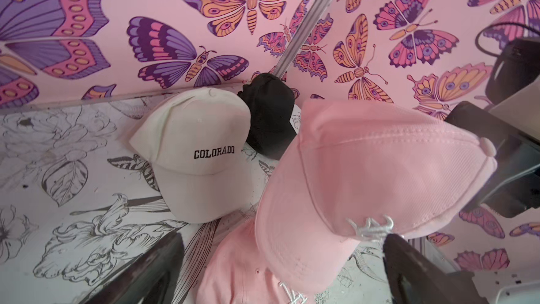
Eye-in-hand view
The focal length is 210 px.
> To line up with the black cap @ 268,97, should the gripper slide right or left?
left
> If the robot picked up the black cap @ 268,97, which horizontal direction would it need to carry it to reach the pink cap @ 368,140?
right
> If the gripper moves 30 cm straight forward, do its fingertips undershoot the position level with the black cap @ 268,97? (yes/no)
yes
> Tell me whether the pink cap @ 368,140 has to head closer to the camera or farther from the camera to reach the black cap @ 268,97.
farther
